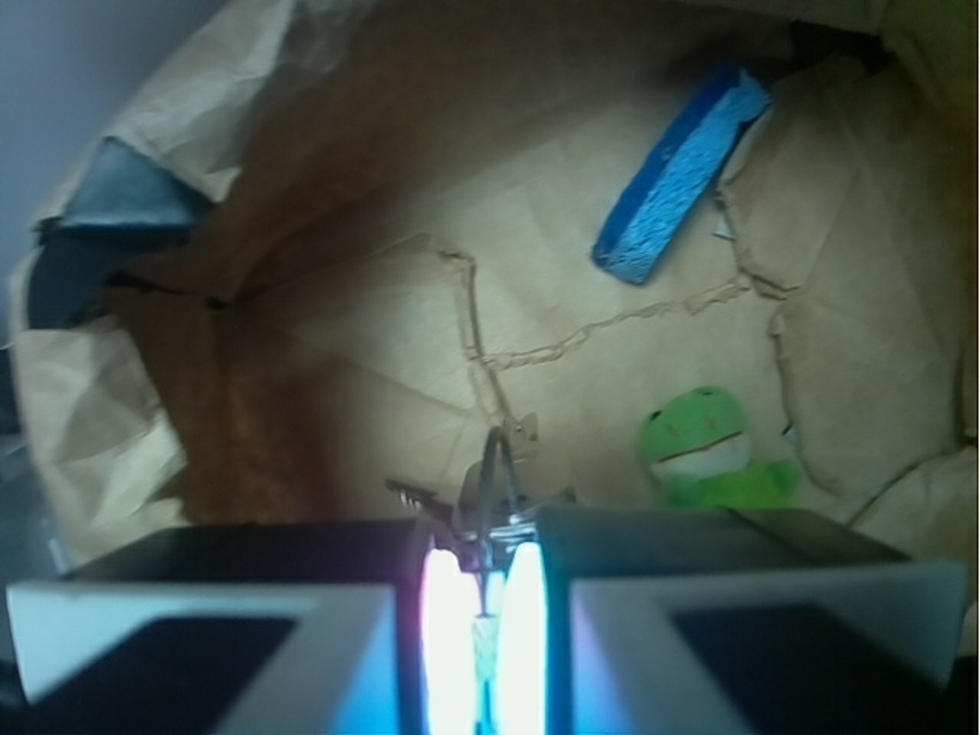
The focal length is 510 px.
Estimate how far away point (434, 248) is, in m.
0.191
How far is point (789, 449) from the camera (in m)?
0.177
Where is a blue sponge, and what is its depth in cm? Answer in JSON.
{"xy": [683, 175], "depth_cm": 15.6}
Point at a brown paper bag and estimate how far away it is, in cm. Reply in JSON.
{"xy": [305, 305], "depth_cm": 19.8}
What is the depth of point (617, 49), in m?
0.168
